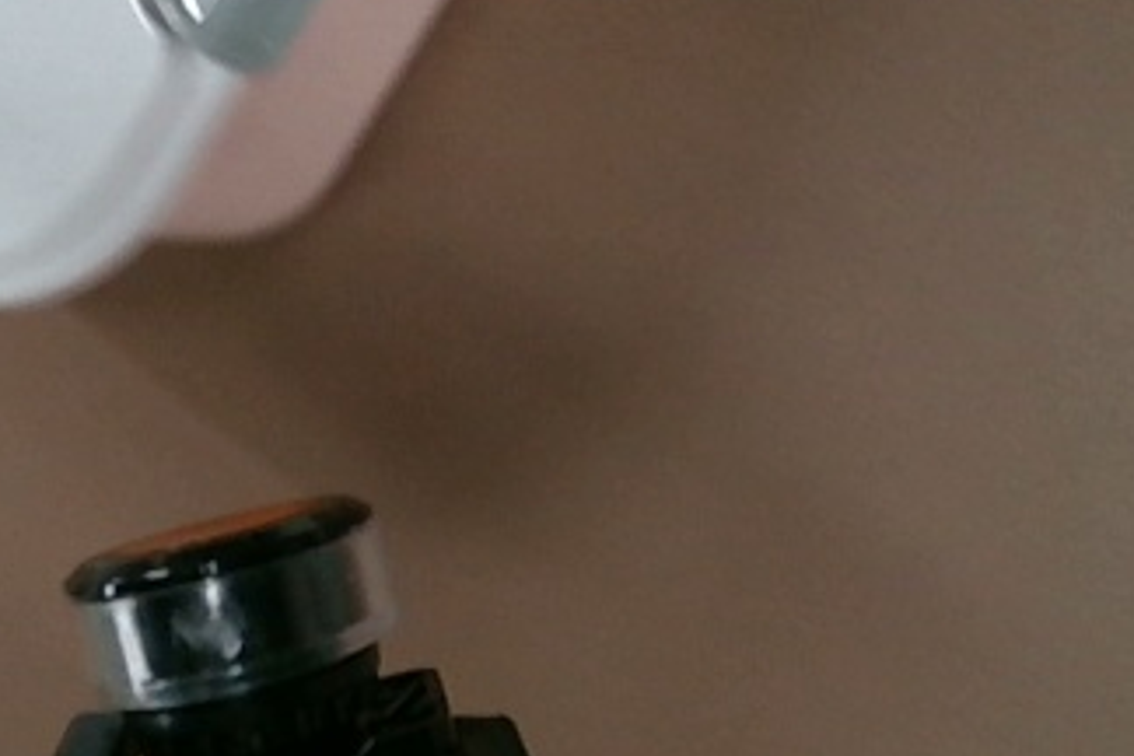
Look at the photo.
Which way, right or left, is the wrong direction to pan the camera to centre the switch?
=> right
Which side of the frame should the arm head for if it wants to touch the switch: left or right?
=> left
